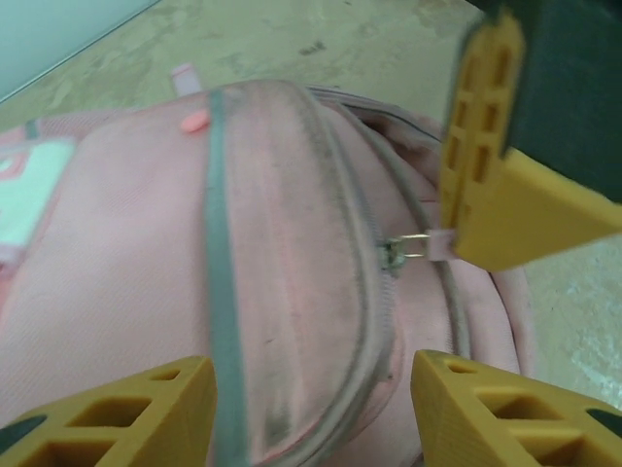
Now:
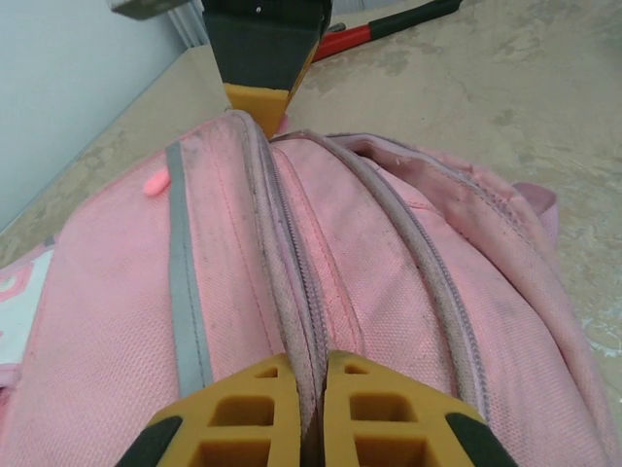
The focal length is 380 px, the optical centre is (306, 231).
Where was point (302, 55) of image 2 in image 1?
moved
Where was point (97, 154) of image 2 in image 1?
[169, 14]
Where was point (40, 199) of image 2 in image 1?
[98, 46]
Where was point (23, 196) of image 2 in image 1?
[79, 32]
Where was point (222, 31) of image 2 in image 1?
out of view
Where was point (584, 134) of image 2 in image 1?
out of view
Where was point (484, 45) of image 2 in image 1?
out of view
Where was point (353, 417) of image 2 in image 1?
on the gripper
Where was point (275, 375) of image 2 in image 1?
on the gripper
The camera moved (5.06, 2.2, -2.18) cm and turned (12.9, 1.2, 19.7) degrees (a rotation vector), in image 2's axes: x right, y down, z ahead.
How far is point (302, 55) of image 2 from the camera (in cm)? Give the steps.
Same point in image 1: it moved, so can't triangulate
Depth by eye: about 19.5 cm
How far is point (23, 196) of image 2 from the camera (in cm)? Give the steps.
Same point in image 1: (79, 32)
Lens distortion: small
With the camera's turn undone = (79, 32) rotated by (-12.9, -1.2, -19.7) degrees = (46, 210)
Shift in x = 46 - 23 = 23 px
Pixels from centre = 46 - 306 = -260 px
Depth = (focal length * move right - pixels from centre * move ahead) / shift = (380 * 5.06 - (-260) * (-2.18)) / 23 = (1922.8 - 566.8) / 23 = 1356 / 23 = 59.0 cm
